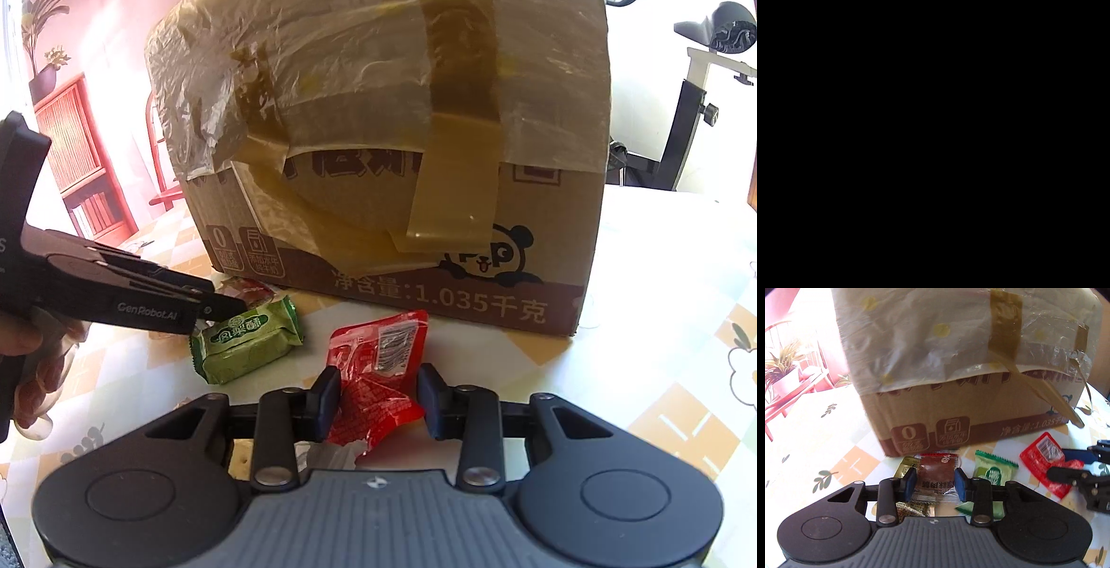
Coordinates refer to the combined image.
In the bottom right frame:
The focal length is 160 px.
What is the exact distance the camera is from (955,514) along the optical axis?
140 millimetres

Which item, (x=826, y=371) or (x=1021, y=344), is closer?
(x=1021, y=344)

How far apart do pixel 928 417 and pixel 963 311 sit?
0.321 ft

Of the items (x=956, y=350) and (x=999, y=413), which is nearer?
(x=956, y=350)

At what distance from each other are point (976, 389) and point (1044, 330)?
88 millimetres

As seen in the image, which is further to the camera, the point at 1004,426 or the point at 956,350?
the point at 1004,426

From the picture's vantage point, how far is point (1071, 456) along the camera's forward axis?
14.5 centimetres

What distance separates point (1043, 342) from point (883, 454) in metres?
0.218

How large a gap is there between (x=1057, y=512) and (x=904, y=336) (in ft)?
0.438

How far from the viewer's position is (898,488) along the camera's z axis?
10.1 cm

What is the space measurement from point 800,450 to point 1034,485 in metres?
0.359

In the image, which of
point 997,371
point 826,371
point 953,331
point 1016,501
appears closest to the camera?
point 1016,501

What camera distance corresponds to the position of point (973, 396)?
139 mm

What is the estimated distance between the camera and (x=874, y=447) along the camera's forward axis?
0.206 m

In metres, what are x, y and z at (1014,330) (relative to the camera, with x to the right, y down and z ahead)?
(0.061, -0.080, 0.094)

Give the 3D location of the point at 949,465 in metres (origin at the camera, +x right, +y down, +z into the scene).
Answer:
(0.015, 0.034, 0.172)

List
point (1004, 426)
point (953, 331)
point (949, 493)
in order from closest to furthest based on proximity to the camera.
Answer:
point (953, 331) → point (949, 493) → point (1004, 426)

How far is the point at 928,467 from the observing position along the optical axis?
165mm

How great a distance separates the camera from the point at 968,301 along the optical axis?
0.078m

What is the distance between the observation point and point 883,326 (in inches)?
3.32

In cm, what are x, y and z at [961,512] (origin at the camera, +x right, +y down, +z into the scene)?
(2.5, 7.6, 14.0)

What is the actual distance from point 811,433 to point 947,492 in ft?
0.864

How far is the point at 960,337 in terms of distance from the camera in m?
0.096
